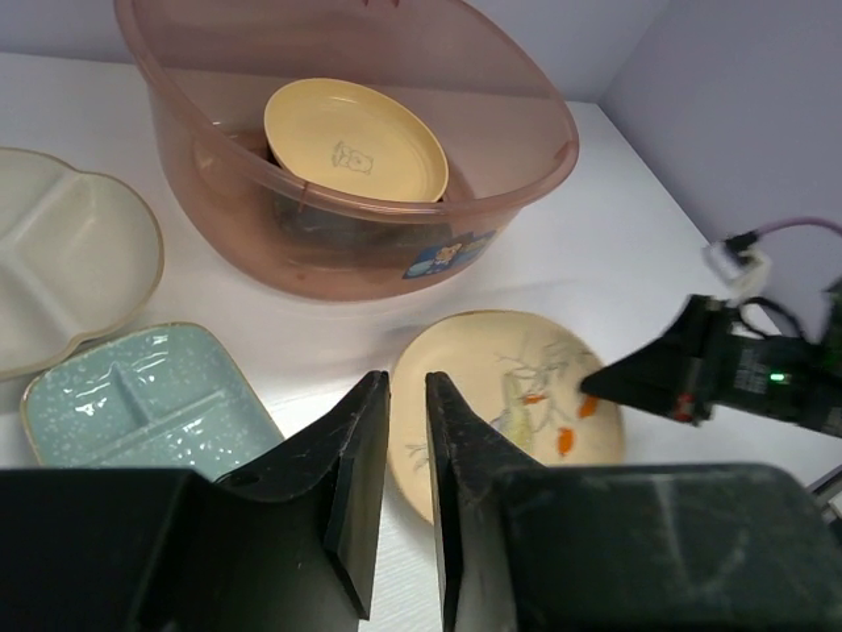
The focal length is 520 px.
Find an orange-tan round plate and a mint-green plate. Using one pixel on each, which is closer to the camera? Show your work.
Orange-tan round plate: pixel (337, 132), depth ≈ 52.9 cm
Mint-green plate: pixel (159, 395), depth ≈ 37.4 cm
Comparison: 37.4 < 52.9
Closer: mint-green plate
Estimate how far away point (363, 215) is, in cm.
36.1
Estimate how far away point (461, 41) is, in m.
0.620
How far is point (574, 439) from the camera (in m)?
0.448
